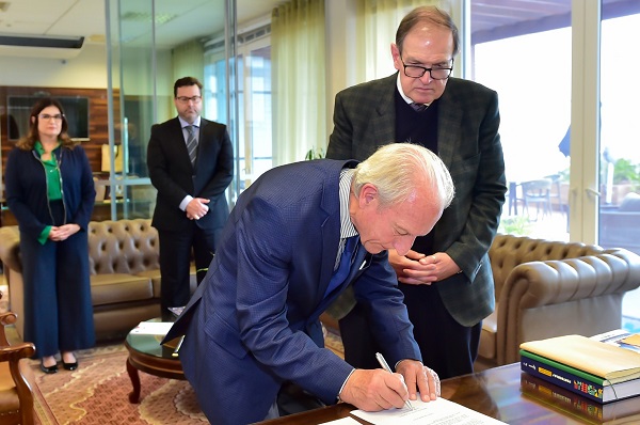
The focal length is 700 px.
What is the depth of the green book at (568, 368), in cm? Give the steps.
Edge pixels: (519, 352), (610, 384)
Real size ≈ 23.0 cm
Size in the image = √((610 - 519)² + (384 - 352)²) = 96 px
Distance from the camera = focal length × real size / size in the image = 700 × 23.0 / 96 = 167.7 cm
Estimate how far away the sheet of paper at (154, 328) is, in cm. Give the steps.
Edge pixels: (129, 332), (173, 322)
Real size ≈ 25.4 cm
Size in the image = √((173 - 129)² + (332 - 322)²) = 45 px
Distance from the camera = focal length × real size / size in the image = 700 × 25.4 / 45 = 395.1 cm
